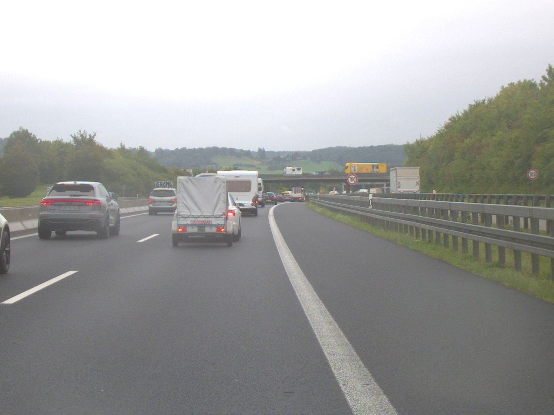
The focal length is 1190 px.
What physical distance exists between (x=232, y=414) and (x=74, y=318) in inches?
240

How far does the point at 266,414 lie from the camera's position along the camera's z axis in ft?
26.0

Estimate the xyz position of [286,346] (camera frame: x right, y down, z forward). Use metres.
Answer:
(0.10, 1.32, 11.37)

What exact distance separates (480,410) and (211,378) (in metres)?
2.30

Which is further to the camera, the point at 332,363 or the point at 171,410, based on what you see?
the point at 332,363

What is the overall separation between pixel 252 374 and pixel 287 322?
394cm

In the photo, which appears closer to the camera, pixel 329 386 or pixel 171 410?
pixel 171 410

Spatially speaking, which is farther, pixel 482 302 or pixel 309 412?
pixel 482 302

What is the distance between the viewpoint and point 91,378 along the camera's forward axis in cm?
936

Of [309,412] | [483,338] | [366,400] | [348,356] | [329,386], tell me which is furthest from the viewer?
[483,338]

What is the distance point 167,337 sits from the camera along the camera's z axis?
1185 cm

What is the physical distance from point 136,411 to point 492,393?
105 inches

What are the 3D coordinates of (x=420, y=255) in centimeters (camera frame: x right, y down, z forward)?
(320, 106, 2645)

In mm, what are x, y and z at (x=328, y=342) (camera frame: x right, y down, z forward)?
(508, 1316, 11627)

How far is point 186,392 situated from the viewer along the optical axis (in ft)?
29.0

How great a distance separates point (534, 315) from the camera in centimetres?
1440

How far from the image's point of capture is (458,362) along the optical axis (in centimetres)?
1024

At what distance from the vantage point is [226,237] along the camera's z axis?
30230 mm

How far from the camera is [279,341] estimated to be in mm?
11533

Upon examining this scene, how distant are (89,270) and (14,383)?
11972mm

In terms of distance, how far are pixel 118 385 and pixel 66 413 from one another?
1.11 metres

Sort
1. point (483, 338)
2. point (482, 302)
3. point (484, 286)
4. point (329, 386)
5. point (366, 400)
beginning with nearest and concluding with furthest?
point (366, 400), point (329, 386), point (483, 338), point (482, 302), point (484, 286)

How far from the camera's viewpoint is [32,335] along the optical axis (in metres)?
12.1
